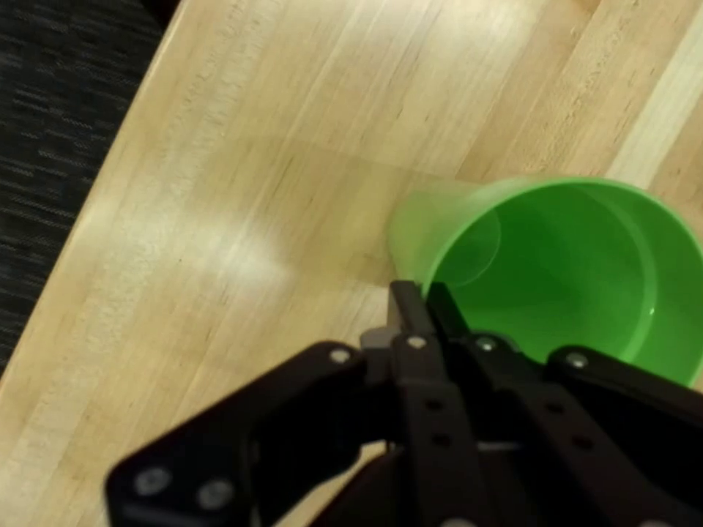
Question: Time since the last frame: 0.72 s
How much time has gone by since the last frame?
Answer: It has been 0.72 s since the last frame.

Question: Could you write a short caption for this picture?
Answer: A black robot gripper reaches toward a green cup on a light wooden table.

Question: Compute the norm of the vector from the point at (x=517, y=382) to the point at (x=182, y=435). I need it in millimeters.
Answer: 64 mm

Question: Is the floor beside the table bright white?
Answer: No, it's dark.

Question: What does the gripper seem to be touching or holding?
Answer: It appears to be at the green cup's rim.

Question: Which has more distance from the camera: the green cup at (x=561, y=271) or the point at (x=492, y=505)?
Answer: The green cup at (x=561, y=271)

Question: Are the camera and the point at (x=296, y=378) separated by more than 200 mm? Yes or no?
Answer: No

